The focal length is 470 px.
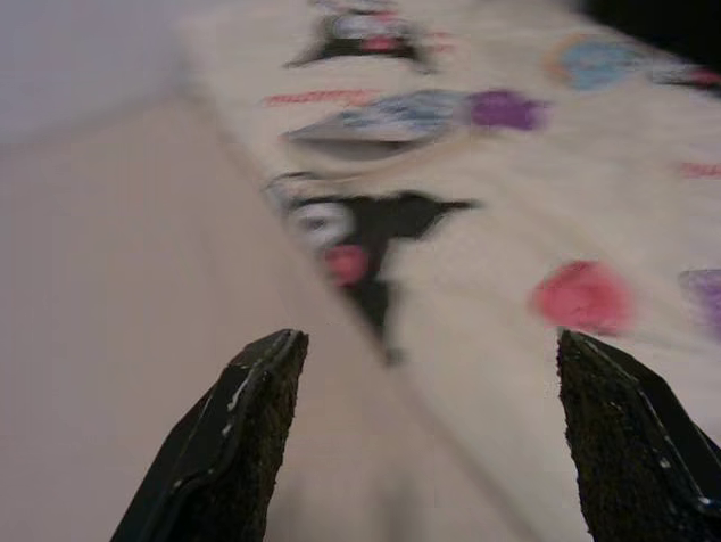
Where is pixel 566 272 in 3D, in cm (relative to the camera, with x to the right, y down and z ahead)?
(19.6, 0.2, 43.7)

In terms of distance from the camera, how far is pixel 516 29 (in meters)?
0.840

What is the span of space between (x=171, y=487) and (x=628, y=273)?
46.7cm

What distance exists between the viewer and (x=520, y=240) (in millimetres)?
465

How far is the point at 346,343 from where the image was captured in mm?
436

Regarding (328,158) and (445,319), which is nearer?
(445,319)

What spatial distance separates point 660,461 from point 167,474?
2.81 inches

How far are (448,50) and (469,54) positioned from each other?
3.5 centimetres

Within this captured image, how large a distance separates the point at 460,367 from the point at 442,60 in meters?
0.568

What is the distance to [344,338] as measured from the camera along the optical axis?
0.438m

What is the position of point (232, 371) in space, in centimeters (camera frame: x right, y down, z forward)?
(-2.4, 1.9, 8.7)

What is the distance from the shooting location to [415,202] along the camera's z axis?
50.7 cm

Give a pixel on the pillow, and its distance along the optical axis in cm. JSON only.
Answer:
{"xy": [565, 227], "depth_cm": 47.8}

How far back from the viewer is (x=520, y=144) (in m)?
0.579

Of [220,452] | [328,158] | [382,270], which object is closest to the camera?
[220,452]

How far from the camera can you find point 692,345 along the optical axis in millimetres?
386

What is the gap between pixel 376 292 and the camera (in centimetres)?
43.9

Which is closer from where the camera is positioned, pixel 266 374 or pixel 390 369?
pixel 266 374
